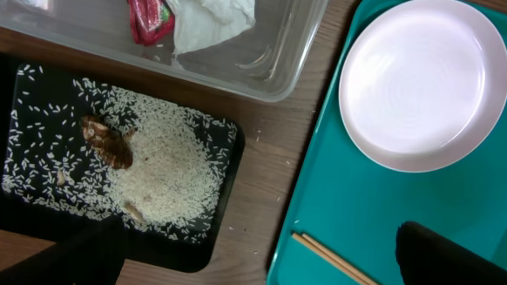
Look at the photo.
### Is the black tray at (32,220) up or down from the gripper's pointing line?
down

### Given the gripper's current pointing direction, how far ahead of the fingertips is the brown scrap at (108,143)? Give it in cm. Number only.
19.7

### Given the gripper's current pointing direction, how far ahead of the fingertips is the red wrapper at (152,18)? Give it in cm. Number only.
22.6

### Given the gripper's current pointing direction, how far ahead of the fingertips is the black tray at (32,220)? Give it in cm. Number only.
18.0

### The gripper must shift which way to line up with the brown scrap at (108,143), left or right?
left

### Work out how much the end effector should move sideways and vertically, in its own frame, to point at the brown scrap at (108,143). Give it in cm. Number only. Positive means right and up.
[-16.7, -7.3]

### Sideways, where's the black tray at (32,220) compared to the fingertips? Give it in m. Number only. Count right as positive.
-0.273

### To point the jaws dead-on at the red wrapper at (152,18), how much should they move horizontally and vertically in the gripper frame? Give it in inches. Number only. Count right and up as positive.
[-4.3, 2.0]

